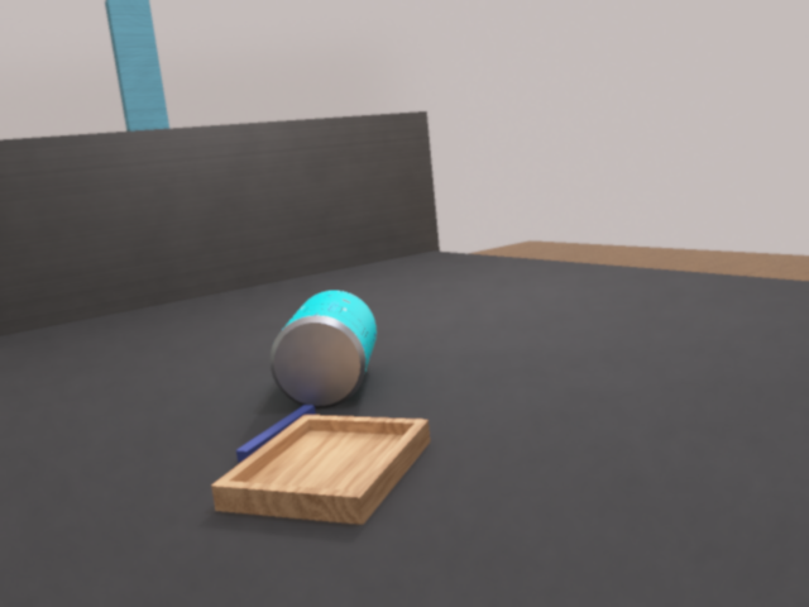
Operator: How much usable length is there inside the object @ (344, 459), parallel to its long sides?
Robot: 97 millimetres
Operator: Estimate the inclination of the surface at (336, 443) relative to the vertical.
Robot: 90 deg
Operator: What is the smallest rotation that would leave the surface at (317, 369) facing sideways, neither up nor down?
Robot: 0 deg
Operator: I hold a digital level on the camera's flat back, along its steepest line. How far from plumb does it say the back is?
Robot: 11 deg
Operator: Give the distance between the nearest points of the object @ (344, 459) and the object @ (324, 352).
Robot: 51 millimetres
